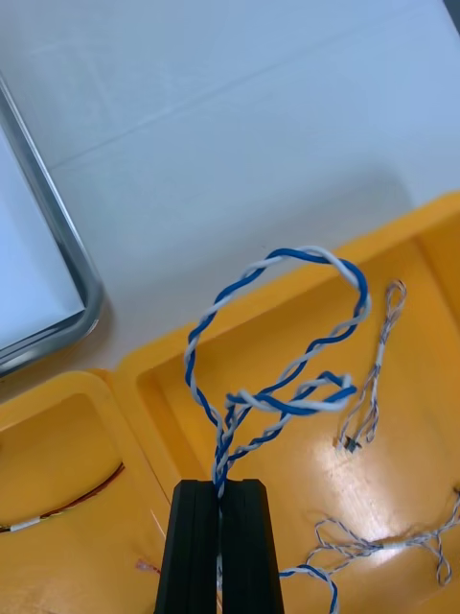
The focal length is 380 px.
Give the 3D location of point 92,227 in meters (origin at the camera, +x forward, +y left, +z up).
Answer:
(0.321, 0.110, 0.067)

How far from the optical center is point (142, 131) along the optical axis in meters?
0.325

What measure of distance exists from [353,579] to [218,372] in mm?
222

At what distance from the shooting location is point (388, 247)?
11.07 inches

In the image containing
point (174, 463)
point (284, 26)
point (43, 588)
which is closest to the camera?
point (174, 463)

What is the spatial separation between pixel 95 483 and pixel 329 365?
22.4 centimetres

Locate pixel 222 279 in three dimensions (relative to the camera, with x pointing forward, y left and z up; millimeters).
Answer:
(330, -1, 23)

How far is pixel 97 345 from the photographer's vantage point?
0.320m

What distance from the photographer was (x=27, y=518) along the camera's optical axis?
31.0cm

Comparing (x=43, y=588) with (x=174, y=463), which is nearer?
(x=174, y=463)

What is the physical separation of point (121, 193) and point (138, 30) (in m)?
0.144

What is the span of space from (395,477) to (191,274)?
25.7 cm

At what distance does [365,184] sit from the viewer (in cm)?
34.2

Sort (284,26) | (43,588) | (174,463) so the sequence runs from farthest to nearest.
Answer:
(284,26) > (43,588) > (174,463)

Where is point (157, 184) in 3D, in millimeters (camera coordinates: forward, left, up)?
(326, 55, 105)

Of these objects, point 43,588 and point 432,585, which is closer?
point 43,588

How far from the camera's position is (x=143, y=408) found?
10.14 inches

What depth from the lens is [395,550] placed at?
33.7cm

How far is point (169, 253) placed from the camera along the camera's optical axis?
327 mm

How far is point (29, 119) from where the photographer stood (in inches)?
12.49

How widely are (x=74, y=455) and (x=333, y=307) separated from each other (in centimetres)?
25.5

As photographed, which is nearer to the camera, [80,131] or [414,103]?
[80,131]

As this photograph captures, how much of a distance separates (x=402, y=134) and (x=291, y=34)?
0.135 meters
